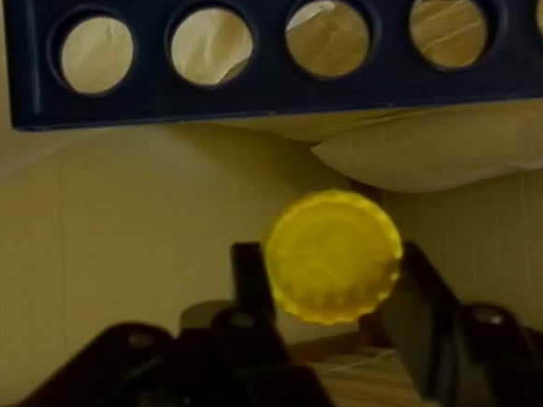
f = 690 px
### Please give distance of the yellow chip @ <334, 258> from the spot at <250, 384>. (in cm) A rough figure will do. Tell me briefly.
Around 7 centimetres, point to point.

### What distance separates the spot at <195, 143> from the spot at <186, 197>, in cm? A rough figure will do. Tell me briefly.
Best guess: 14 centimetres.

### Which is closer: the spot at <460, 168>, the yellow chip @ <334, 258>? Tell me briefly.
The nearer one is the yellow chip @ <334, 258>.

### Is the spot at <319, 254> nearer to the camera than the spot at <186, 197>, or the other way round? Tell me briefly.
The closer one is the spot at <319, 254>.

